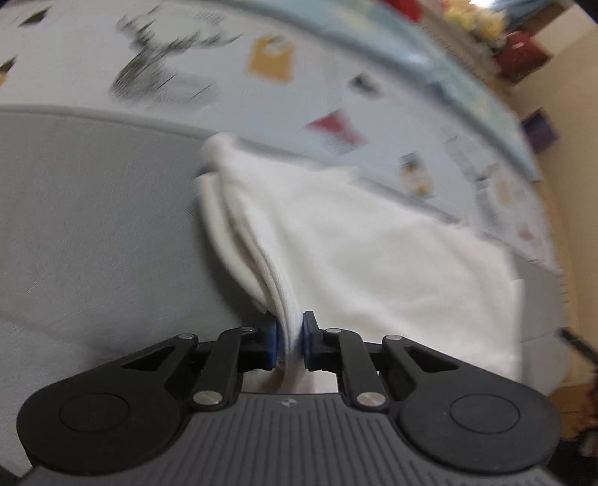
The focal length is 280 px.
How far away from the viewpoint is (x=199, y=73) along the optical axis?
26.8 centimetres

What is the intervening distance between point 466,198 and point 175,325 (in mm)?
498

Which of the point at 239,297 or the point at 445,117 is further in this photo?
the point at 445,117

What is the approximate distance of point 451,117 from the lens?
22.21 inches

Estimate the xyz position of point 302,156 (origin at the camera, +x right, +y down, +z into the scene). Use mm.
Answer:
(11, -101, 288)

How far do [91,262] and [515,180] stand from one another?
1071mm

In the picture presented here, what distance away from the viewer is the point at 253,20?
35.8cm

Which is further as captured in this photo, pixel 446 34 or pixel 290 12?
pixel 446 34

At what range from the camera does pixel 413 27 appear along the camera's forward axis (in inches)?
21.90

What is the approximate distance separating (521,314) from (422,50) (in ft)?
2.43

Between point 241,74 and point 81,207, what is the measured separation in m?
0.24

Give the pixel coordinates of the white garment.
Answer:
(373,262)

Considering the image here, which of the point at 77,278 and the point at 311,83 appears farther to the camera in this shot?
the point at 311,83

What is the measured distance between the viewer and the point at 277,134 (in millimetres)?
284

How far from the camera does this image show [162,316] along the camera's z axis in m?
0.18

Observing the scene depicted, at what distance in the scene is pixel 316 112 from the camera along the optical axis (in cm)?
32.6

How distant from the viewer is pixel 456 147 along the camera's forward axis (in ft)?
1.65

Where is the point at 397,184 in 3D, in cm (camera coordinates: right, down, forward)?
(13.9, -8.8, 34.6)
